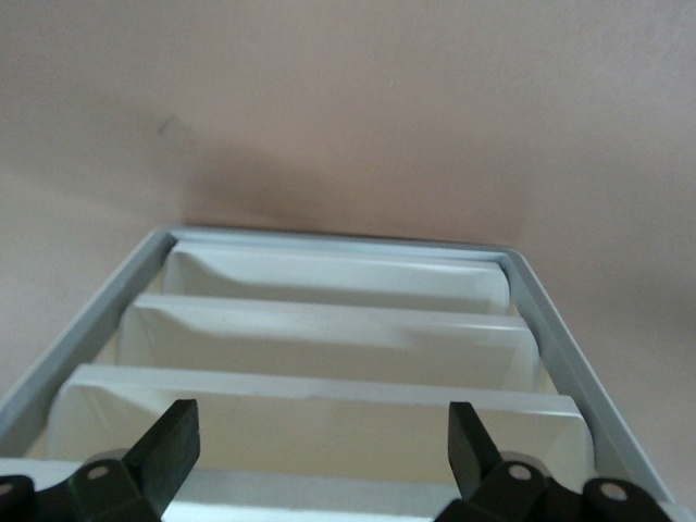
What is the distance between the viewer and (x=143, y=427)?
0.690 feet

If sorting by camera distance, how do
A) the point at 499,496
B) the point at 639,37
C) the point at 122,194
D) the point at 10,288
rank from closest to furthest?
1. the point at 499,496
2. the point at 639,37
3. the point at 122,194
4. the point at 10,288

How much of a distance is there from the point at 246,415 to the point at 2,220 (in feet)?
0.965

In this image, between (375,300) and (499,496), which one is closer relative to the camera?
(499,496)

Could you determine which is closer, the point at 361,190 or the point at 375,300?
the point at 361,190

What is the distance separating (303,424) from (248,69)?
0.719 feet

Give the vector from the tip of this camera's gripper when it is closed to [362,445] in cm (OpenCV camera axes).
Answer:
(1.6, 3.0, 5.1)

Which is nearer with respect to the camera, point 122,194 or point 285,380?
point 285,380

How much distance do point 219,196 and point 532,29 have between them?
23.8 centimetres

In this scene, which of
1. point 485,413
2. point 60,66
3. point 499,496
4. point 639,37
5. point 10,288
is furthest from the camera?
point 10,288

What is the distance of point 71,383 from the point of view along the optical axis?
198mm

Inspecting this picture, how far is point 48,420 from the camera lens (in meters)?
0.193

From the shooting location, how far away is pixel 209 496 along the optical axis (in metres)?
0.152

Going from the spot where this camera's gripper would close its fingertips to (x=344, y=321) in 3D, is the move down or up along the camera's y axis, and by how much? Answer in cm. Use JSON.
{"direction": "up", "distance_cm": 2.7}

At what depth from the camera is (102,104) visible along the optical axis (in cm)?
28.8

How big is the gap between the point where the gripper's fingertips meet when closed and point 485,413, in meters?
0.083

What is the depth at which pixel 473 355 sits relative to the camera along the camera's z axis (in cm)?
27.4

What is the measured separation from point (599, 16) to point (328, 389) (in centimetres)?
26.1

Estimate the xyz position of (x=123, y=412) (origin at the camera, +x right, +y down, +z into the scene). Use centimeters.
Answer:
(-11.2, 7.2, 20.6)

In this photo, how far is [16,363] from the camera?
44.5 cm

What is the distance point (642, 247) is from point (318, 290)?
9.99 inches

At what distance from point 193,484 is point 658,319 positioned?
0.385m

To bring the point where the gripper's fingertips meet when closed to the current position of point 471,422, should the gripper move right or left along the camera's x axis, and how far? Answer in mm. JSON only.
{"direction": "right", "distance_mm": 49}

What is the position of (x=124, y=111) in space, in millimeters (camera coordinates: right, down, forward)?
(-157, -107, 290)

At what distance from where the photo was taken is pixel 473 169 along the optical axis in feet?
0.978

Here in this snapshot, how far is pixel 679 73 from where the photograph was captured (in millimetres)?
257

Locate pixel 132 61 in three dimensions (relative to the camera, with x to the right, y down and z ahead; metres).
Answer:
(-0.143, -0.133, 0.271)
